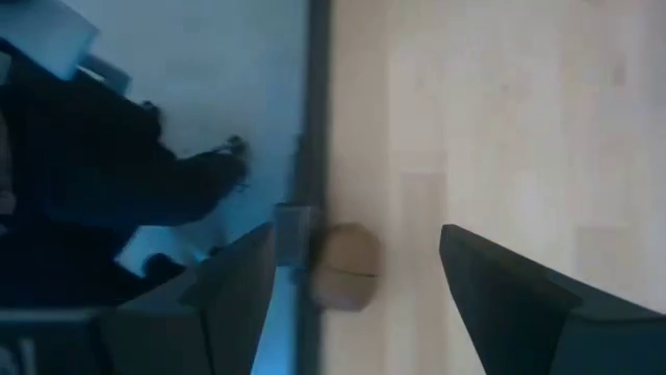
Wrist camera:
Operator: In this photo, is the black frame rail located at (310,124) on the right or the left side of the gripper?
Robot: left
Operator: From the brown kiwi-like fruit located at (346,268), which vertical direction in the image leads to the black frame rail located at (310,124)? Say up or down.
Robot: up
